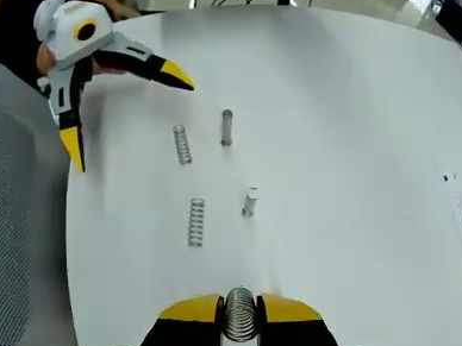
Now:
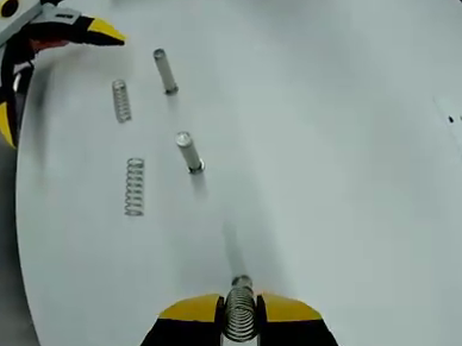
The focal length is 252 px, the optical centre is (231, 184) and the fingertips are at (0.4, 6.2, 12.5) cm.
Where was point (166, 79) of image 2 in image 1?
[224, 132]
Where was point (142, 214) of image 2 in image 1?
[201, 245]
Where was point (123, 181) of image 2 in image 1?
[186, 217]
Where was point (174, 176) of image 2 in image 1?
[230, 217]
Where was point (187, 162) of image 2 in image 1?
[243, 207]
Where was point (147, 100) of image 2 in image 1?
[204, 146]
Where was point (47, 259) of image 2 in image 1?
[101, 276]
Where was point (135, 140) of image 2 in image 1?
[195, 182]
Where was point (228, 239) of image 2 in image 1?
[271, 273]
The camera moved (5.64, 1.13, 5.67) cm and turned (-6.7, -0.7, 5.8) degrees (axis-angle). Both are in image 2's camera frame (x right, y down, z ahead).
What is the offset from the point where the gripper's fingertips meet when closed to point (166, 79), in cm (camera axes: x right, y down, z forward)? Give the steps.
In image 1: (224, 132)
Lens distortion: too large to triangulate
Estimated depth: about 23.0 cm
Right of the camera: about -6.5 cm
Down from the camera: about -10.5 cm
Offset = (right, down, depth) - fingertips = (-6.5, -10.5, 23.0) - (0.4, 6.2, 12.5) = (-6.9, -16.7, 10.5) cm
Is that point where the fingertips would close? no
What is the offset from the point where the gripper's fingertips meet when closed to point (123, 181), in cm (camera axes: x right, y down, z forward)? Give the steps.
In image 1: (186, 217)
Lens distortion: too large to triangulate
Estimated depth: about 22.4 cm
Right of the camera: about -10.3 cm
Down from the camera: about -0.3 cm
Offset = (right, down, depth) - fingertips = (-10.3, -0.3, 22.4) - (0.4, 6.2, 12.5) = (-10.7, -6.5, 9.9) cm
Is that point where the fingertips would close? no
